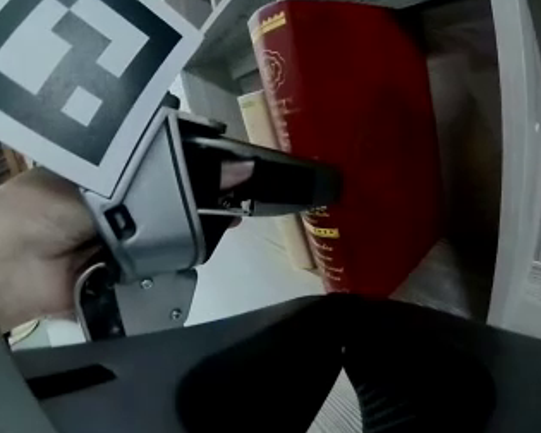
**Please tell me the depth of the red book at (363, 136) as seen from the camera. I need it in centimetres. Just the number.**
17.7

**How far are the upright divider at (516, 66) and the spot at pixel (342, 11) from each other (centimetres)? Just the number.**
12.9

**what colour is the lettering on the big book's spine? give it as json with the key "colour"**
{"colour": "gold"}

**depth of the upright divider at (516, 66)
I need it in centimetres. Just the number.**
5.9

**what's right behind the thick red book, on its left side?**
a thinner cream-coloured book

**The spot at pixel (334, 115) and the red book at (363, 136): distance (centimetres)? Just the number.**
3.2

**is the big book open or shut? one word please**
shut

